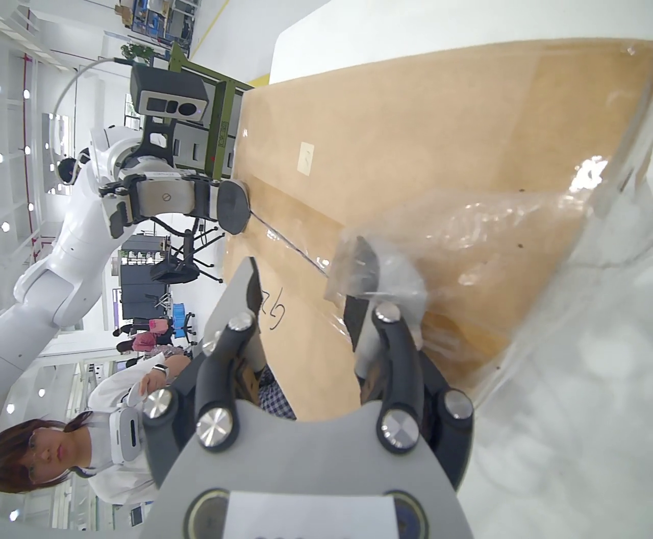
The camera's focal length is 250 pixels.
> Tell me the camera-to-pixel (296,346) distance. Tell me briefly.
20.1 cm from the camera.
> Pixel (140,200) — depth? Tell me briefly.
Maybe 23.7 cm.
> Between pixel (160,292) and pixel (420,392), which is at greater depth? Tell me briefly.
My answer is pixel (160,292).
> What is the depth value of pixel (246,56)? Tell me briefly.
Maybe 239.2 cm.
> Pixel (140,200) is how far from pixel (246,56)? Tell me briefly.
About 301.6 cm, straight-line.
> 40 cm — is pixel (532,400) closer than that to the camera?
yes
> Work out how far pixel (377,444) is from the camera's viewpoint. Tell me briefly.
About 5.5 cm from the camera.
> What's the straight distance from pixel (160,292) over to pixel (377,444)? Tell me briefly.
543.2 cm or so.
